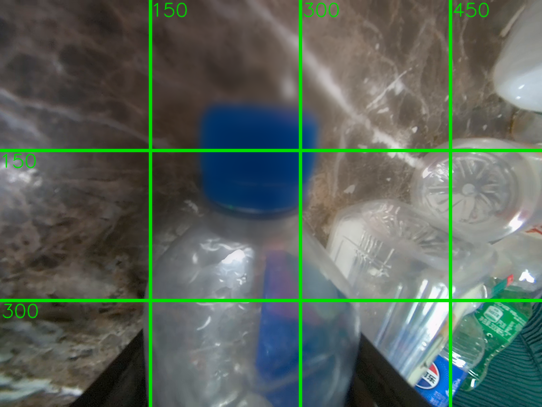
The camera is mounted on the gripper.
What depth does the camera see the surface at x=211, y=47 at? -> 7.4cm
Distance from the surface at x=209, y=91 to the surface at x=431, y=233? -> 12.1cm
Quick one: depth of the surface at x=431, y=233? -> 12.2cm
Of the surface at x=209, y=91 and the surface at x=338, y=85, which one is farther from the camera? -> the surface at x=338, y=85
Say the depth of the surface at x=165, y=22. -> 6.5cm
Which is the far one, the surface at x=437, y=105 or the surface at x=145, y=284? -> the surface at x=437, y=105
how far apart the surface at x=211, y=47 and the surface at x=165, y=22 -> 1.5cm
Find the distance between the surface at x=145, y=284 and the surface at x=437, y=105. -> 19.2cm
